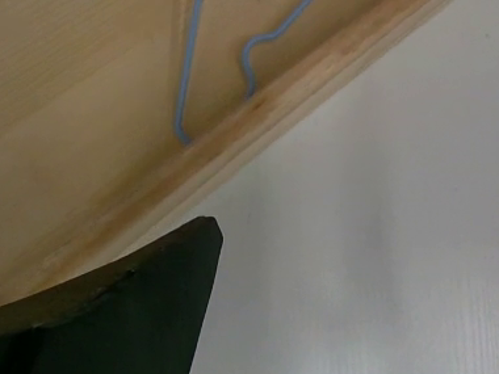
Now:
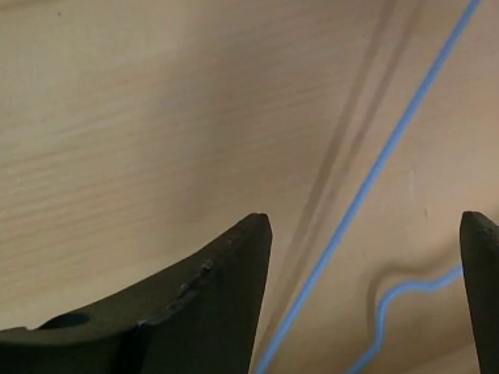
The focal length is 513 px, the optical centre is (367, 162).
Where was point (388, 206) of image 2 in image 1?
[229, 3]
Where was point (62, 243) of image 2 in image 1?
[11, 93]
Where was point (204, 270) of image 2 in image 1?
on the gripper
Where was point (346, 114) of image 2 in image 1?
out of view
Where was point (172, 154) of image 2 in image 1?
[67, 16]
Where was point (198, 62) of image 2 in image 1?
out of view
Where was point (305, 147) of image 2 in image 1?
out of view
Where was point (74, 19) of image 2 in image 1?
out of view
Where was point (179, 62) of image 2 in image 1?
out of view
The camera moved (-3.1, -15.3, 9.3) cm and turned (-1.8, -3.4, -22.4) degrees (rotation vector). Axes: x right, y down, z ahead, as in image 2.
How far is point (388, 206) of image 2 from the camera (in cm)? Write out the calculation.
Same point in image 1: (229, 3)
Lens distortion: small
With the camera's turn undone = (229, 3) rotated by (1.8, 3.4, 22.4) degrees = (333, -48)
Disparity in y = -48 - 206 = -254 px
Pixels from centre = -48 - 162 = -210 px
Depth = (focal length * move down - pixels from centre * move ahead) / disparity = (513 * (-15.3) - (-210) * 9.3) / (-254) = (-7848.9 - (-1953)) / (-254) = -5895.9 / (-254) = 23.2 cm
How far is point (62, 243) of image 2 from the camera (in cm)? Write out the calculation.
Same point in image 1: (11, 93)
Lens distortion: small
With the camera's turn undone = (11, 93) rotated by (1.8, 3.4, 22.4) degrees = (105, -42)
Disparity in y = -42 - 243 = -285 px
Pixels from centre = -42 - 162 = -204 px
Depth = (focal length * move down - pixels from centre * move ahead) / disparity = (513 * (-15.3) - (-204) * 9.3) / (-285) = (-7848.9 - (-1897.2)) / (-285) = -5951.7 / (-285) = 20.9 cm
